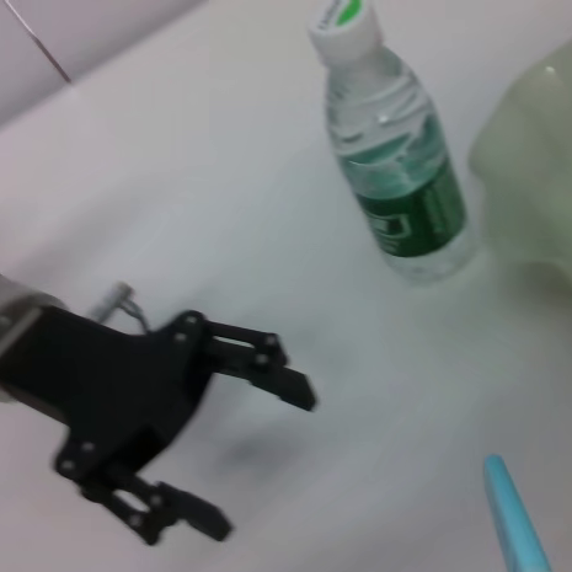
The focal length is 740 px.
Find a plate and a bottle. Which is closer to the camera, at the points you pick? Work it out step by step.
Plate: pixel (552, 185), depth ≈ 46.2 cm
Bottle: pixel (396, 171), depth ≈ 39.2 cm
Compare the depths: 39.2 < 46.2
Closer: bottle
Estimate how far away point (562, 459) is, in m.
0.377
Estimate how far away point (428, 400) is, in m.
0.420
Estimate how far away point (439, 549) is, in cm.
36.9
